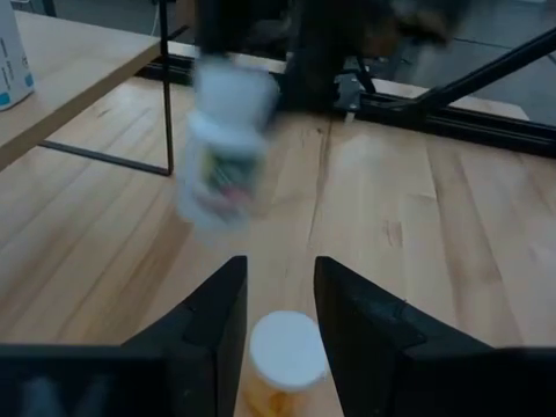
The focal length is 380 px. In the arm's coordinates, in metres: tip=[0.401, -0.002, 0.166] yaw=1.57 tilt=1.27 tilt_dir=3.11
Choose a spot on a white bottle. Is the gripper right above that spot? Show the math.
White bottle: at (235, 90)
Spot straight below the gripper: below the picture
Error right in the picture ≈ -0.021 m
Error up in the picture ≈ 0.118 m
Picture right, in the arm's axes = (cos(yaw), sin(yaw)) = (cos(1.57), sin(1.57)) = (0.001, 1.000)
Picture up, in the arm's axes = (-sin(yaw), cos(yaw)) = (-1.000, 0.001)
Move = error right × picture right + error up × picture up = -0.021 × (0.001, 1.000) + 0.118 × (-1.000, 0.001) = (-0.118, -0.021) m
Target = tip + move = (0.401, -0.002) + (-0.118, -0.021) = (0.283, -0.023) m
Length of the move = √((-0.118)² + (-0.021)²) = 0.120 m
Lined up (within 0.02 m)? 0.120 ≥ 0.02, so no
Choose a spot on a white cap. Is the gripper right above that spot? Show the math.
White cap: at (287, 349)
Spot straight below the gripper: below the picture
Error right in the picture ≈ 0.020 m
Error up in the picture ≈ 0.043 m
Picture right, in the arm's axes = (cos(yaw), sin(yaw)) = (cos(1.57), sin(1.57)) = (0.001, 1.000)
Picture up, in the arm's axes = (-sin(yaw), cos(yaw)) = (-1.000, 0.001)
Move = error right × picture right + error up × picture up = 0.020 × (0.001, 1.000) + 0.043 × (-1.000, 0.001) = (-0.043, 0.020) m
Target = tip + move = (0.401, -0.002) + (-0.043, 0.020) = (0.358, 0.018) m
Length of the move = √((-0.043)² + 0.020²) = 0.047 m
Lined up (within 0.02 m)? 0.047 ≥ 0.02, so no
